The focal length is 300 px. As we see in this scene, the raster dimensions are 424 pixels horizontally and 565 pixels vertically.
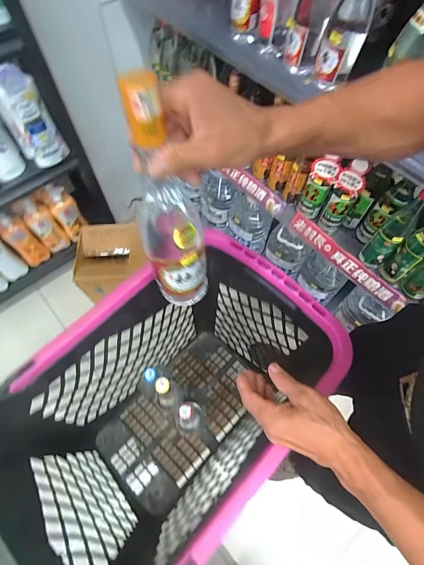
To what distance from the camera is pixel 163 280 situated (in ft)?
1.264

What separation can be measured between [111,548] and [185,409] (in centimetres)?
26.0

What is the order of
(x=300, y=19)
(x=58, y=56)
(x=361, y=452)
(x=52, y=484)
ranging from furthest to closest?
1. (x=58, y=56)
2. (x=300, y=19)
3. (x=52, y=484)
4. (x=361, y=452)

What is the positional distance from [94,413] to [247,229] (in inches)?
30.97

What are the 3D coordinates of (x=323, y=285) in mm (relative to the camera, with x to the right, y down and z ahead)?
(368, 10, 1006)

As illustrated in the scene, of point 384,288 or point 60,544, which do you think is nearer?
point 60,544

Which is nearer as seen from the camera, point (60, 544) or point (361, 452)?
point (361, 452)

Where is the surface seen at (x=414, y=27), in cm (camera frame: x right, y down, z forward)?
(30.8, -38.6, 48.1)

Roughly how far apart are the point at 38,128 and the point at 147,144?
2.709ft

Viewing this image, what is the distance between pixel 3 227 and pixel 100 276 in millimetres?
373

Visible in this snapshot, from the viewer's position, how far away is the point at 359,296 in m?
0.927

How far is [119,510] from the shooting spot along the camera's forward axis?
2.121 feet

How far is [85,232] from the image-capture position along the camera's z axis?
1.144m

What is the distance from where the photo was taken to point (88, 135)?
55.21 inches

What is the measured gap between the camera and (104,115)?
139.3 cm

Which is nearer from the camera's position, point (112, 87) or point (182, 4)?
point (182, 4)

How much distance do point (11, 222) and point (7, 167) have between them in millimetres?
225

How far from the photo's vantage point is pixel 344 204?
2.587ft

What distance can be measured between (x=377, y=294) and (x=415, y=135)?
1.931 feet

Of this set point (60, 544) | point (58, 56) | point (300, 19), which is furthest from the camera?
point (58, 56)

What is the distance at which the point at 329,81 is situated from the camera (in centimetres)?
62.0

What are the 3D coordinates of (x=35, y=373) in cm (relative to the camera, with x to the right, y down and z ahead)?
(-28.0, 14.5, 47.2)

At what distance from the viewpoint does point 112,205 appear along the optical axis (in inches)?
56.47
